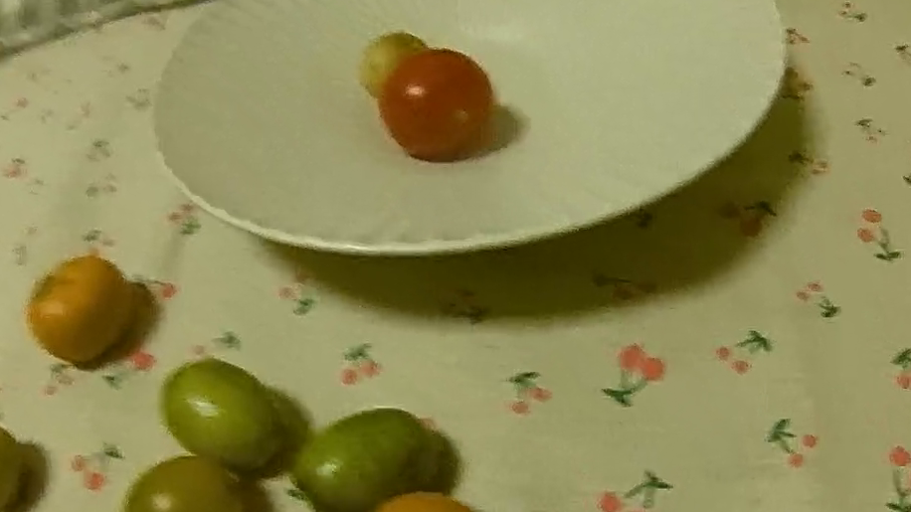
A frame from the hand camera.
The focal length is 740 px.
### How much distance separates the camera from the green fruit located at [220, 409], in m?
Depth: 0.183m.

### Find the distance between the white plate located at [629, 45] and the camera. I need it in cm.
Close to 24.5cm.

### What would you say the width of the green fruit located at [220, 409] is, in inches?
It's about 1.0in across.

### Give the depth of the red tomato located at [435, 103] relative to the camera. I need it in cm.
22.1cm.

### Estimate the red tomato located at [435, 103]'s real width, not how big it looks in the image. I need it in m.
About 0.035m across.

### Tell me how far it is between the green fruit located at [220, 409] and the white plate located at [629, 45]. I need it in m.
It comes to 0.186m.

